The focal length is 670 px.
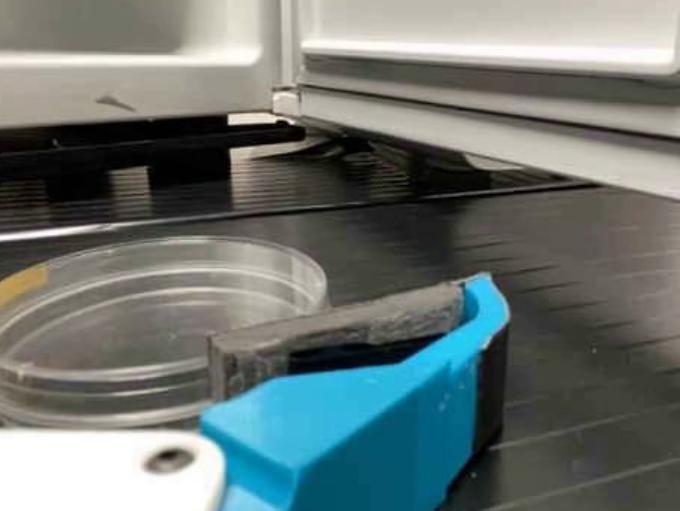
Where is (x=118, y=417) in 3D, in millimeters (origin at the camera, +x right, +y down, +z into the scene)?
(-52, 38, 166)

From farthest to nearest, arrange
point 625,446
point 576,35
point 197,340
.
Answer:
point 576,35 → point 197,340 → point 625,446

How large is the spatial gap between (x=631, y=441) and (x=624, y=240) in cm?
17.0

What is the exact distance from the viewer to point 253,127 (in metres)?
0.483

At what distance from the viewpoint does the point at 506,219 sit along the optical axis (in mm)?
350

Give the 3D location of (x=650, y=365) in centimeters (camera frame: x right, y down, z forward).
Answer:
(9.5, 3.4, 20.1)

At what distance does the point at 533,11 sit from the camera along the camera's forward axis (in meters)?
0.263

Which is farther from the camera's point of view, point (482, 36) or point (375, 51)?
point (375, 51)

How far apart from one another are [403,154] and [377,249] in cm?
16.9

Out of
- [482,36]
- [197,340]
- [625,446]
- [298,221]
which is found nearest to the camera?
[625,446]

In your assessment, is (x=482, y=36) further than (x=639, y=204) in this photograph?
No

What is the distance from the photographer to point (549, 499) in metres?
0.148

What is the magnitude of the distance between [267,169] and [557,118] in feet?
0.824

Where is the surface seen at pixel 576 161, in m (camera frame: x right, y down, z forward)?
(0.095, -0.037, 0.261)

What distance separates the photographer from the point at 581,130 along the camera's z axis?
0.256 meters

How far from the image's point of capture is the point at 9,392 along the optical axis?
0.169 m

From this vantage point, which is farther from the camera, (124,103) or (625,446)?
(124,103)

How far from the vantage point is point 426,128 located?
342 millimetres

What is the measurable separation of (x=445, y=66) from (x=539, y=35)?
0.198 ft

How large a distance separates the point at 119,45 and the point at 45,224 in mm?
345

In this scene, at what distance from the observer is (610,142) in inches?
9.65

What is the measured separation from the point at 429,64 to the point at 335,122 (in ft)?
0.365

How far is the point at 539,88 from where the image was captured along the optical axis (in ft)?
0.877
